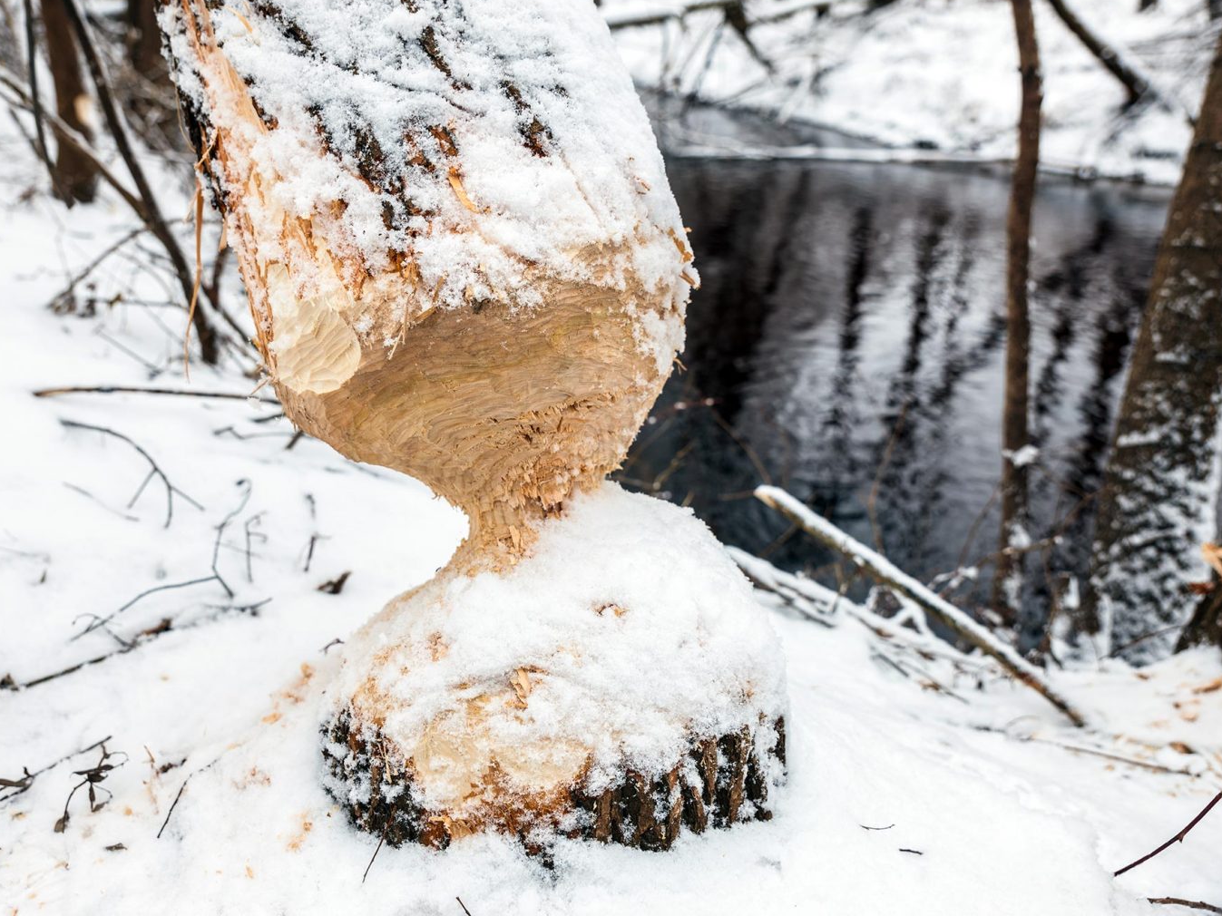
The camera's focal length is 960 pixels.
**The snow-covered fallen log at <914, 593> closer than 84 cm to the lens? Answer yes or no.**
No.

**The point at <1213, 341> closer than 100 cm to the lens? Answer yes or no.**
No.

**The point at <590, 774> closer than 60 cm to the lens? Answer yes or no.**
No.

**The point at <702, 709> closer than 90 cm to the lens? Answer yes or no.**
No.

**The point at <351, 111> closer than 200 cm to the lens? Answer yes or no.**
Yes.

